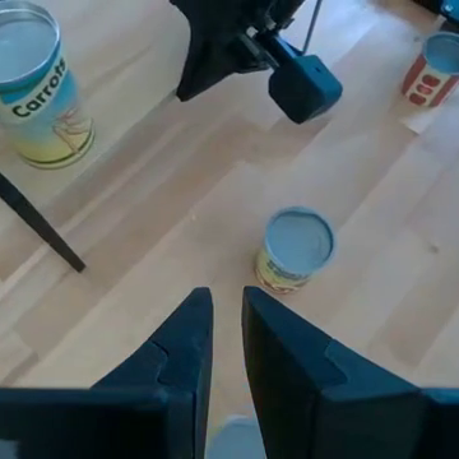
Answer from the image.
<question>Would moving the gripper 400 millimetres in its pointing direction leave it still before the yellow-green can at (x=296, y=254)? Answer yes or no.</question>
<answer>no</answer>
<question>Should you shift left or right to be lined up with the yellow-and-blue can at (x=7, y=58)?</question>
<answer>left</answer>
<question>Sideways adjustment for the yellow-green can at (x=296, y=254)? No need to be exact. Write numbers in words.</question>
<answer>right by ninety millimetres</answer>
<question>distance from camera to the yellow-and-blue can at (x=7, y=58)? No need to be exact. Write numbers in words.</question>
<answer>two hundred fifty-two millimetres</answer>
